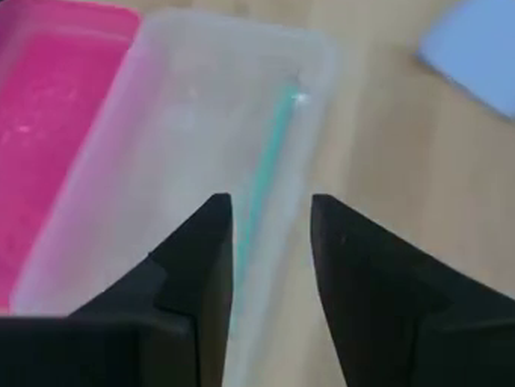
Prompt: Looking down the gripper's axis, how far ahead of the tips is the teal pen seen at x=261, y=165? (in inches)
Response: 7.2 inches

